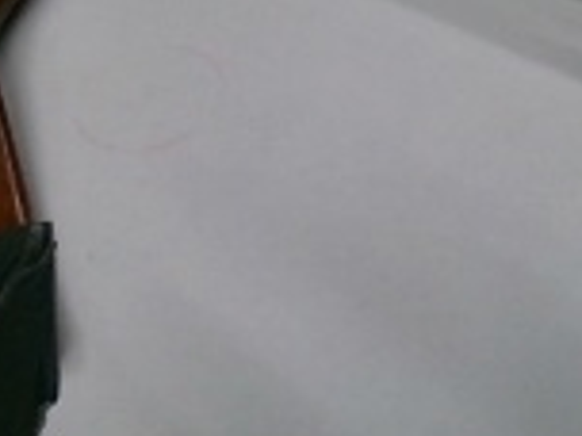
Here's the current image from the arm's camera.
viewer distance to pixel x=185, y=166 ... 19.6 cm
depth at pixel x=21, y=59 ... 23.1 cm
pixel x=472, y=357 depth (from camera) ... 15.6 cm
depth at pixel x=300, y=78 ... 21.1 cm
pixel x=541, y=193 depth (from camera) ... 17.8 cm
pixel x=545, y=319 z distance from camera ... 15.9 cm
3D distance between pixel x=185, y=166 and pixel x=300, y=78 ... 3.9 cm
